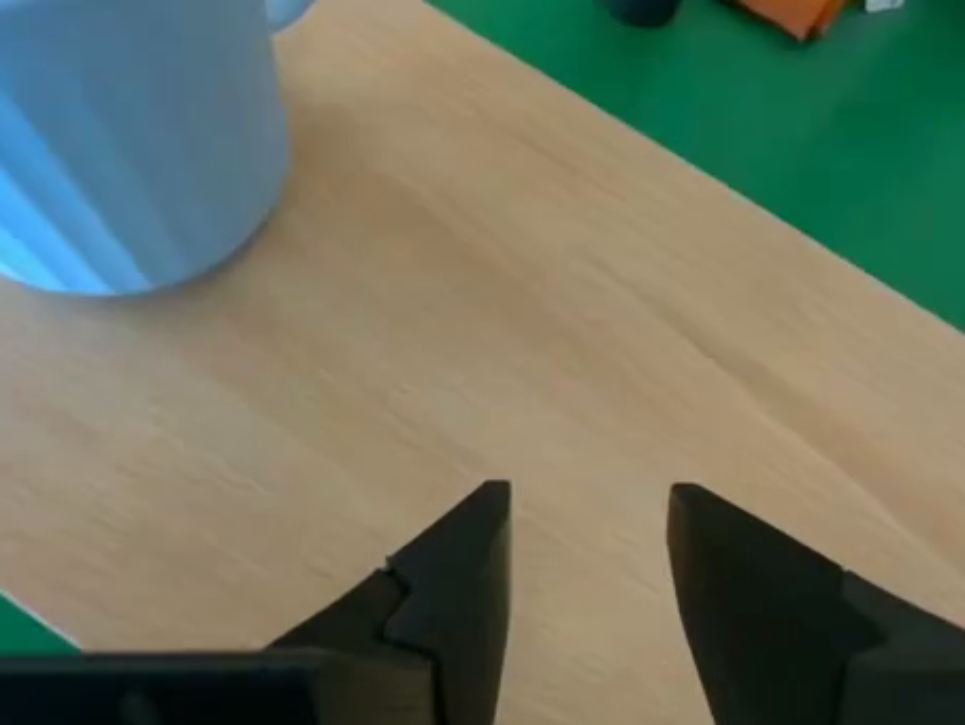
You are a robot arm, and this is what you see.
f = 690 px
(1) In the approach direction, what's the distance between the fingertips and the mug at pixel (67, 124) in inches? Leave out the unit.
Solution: 0.8
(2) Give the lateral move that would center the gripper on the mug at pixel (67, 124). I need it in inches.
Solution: left: 3.3
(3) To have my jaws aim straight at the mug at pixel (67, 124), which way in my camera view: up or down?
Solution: up
